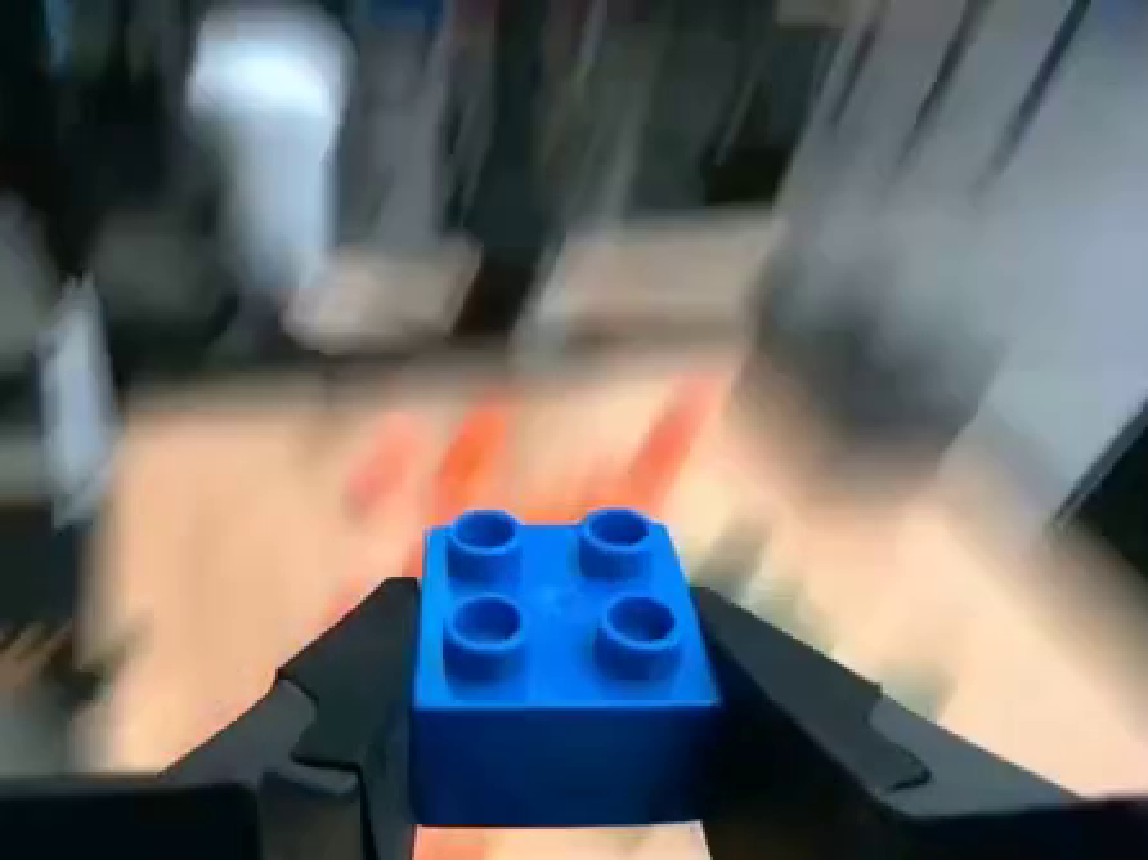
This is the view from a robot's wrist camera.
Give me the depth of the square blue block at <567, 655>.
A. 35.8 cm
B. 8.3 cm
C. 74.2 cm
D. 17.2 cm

B.

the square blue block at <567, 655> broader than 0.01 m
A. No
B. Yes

B.

